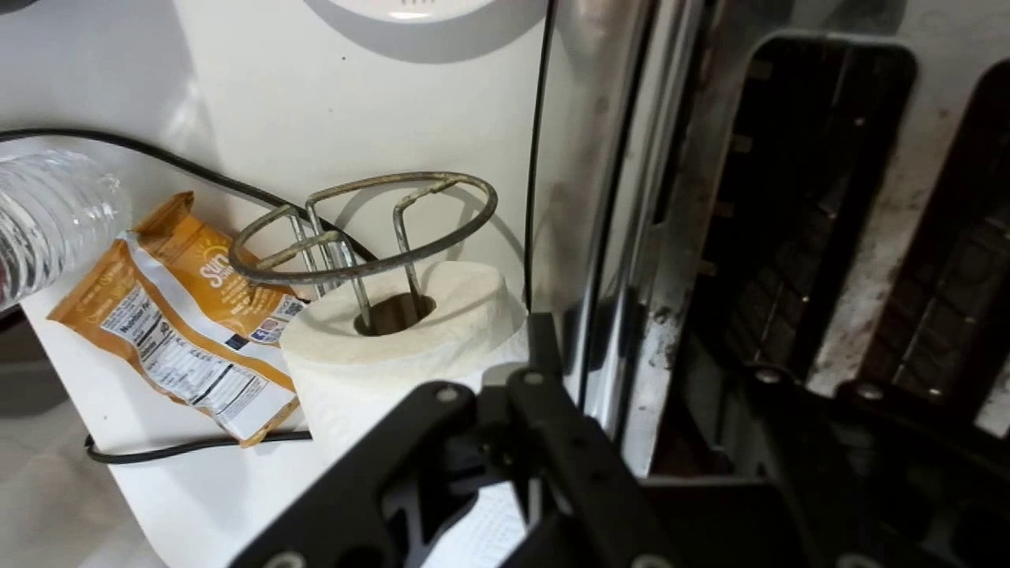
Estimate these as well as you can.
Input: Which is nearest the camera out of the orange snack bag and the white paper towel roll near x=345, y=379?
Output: the white paper towel roll
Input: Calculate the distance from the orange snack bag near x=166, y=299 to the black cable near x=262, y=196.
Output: approx. 3 inches
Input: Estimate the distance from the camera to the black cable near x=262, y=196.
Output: approx. 13 inches
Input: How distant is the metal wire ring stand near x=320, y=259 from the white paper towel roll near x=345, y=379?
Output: approx. 4 inches
